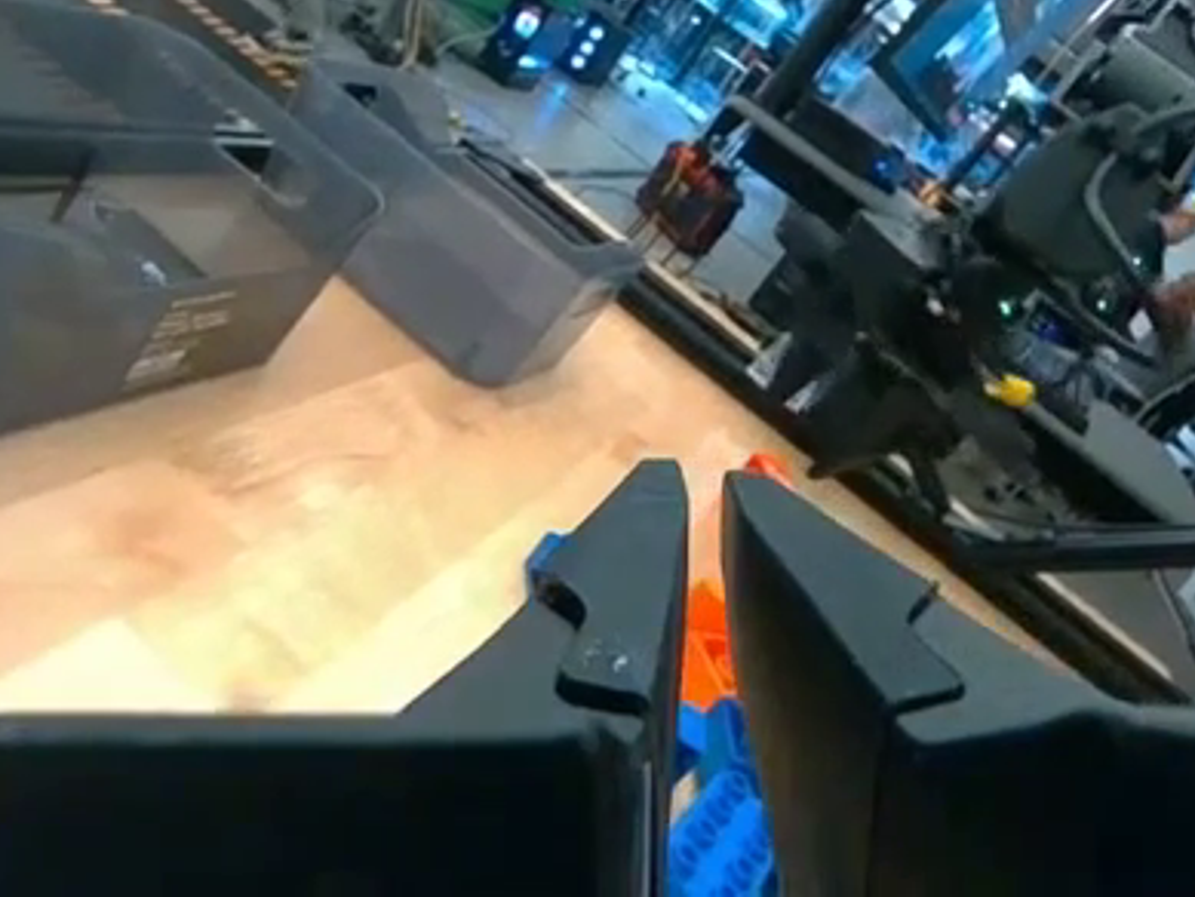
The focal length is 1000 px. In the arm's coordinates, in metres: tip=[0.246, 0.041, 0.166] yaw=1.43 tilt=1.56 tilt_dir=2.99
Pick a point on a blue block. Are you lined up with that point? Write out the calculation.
Blue block: at (720, 840)
Where the gripper would land, going straight down: below the image
Gap right in the image: about 0.133 m
Gap up in the image: about 0.147 m
Image right, in the arm's axes = (cos(yaw), sin(yaw)) = (cos(1.43), sin(1.43)) = (0.140, 0.990)
Image up, in the arm's axes = (-sin(yaw), cos(yaw)) = (-0.990, 0.140)
Move = gap right * image right + gap up * image up = 0.133 * (0.140, 0.990) + 0.147 * (-0.990, 0.140) = (-0.127, 0.152) m
Target = tip + move = (0.246, 0.041) + (-0.127, 0.152) = (0.119, 0.193) m
Distance to move = sqrt((-0.127)^2 + 0.152^2) = 0.198 m
Lined up (within 0.02 m)? 0.198 >= 0.02, so no
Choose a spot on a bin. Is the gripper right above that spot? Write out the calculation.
Bin: at (66, 268)
Where the gripper would land, going straight down: below the image
Gap right in the image: about -0.124 m
Gap up in the image: about 0.166 m
Image right, in the arm's axes = (cos(yaw), sin(yaw)) = (cos(1.43), sin(1.43)) = (0.140, 0.990)
Image up, in the arm's axes = (-sin(yaw), cos(yaw)) = (-0.990, 0.140)
Move = gap right * image right + gap up * image up = -0.124 * (0.140, 0.990) + 0.166 * (-0.990, 0.140) = (-0.182, -0.100) m
Target = tip + move = (0.246, 0.041) + (-0.182, -0.100) = (0.064, -0.059) m
Distance to move = sqrt((-0.182)^2 + (-0.100)^2) = 0.208 m
Lined up (within 0.02 m)? 0.208 >= 0.02, so no
